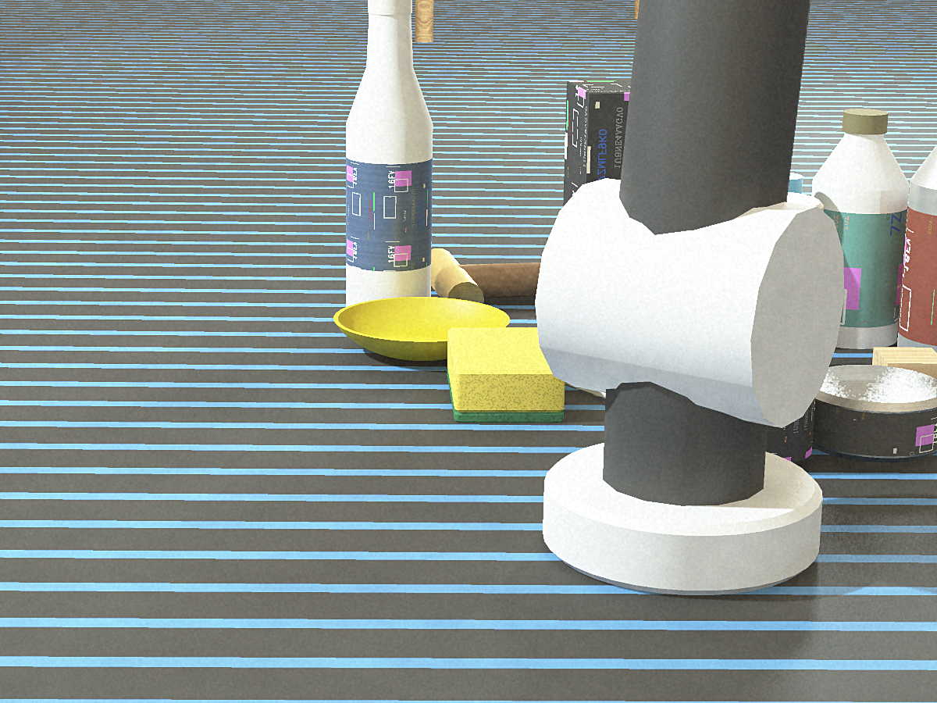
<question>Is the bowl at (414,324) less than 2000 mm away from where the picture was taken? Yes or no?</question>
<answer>Yes</answer>
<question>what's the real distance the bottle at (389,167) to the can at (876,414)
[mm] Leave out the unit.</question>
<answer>405</answer>
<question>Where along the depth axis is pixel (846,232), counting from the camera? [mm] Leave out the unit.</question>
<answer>1302</answer>
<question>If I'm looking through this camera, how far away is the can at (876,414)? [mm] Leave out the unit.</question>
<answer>1080</answer>
